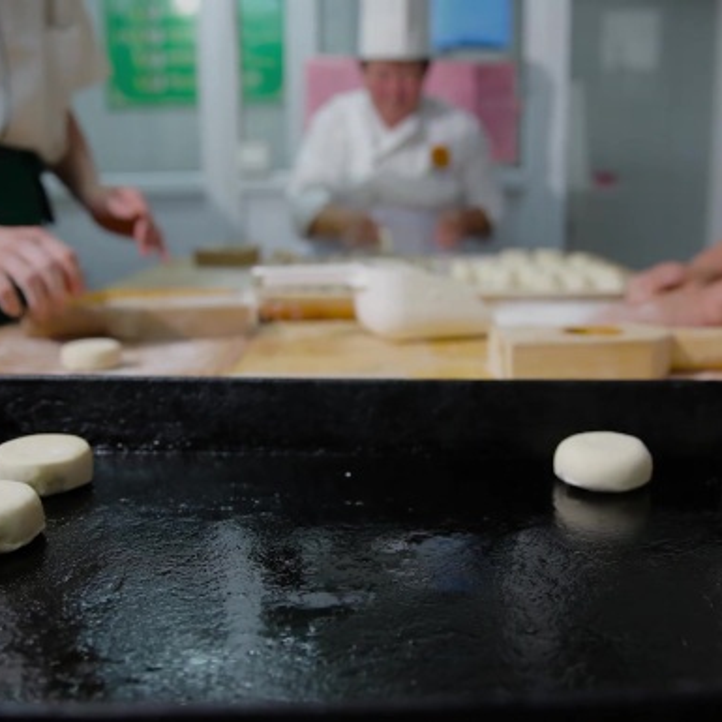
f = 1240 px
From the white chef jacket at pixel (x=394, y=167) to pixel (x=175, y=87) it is 0.79 meters.
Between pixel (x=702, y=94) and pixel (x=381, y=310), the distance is 2.22 meters.
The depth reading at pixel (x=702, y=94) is 3.42 meters.
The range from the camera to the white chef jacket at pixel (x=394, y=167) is 3.07 meters.
